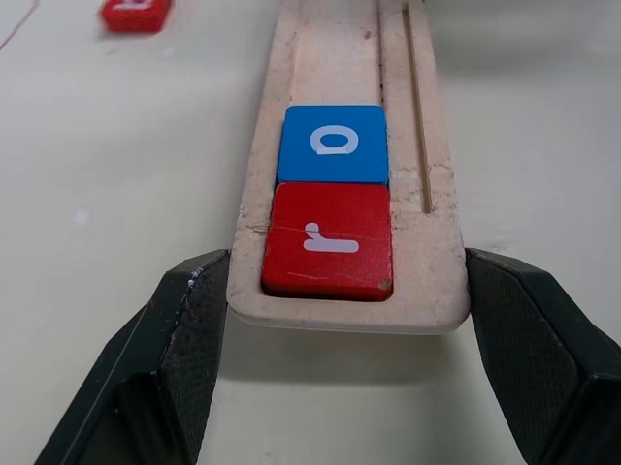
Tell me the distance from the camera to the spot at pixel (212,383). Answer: about 8.3 cm
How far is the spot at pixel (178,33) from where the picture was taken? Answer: about 17.7 cm
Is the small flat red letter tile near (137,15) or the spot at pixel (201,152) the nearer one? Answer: the spot at pixel (201,152)
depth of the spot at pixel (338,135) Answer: about 11.2 cm
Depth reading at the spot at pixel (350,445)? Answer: about 9.2 cm
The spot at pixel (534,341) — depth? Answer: about 6.8 cm
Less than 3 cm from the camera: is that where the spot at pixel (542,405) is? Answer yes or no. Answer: no
